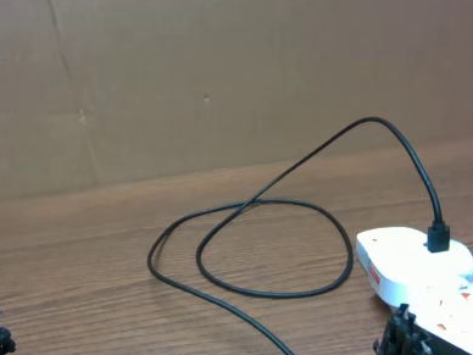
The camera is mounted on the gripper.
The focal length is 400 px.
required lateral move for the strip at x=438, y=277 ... Right
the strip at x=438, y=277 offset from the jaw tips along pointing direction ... 15.9 cm
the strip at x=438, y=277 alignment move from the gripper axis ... 17.6 cm to the right; 10.1 cm down
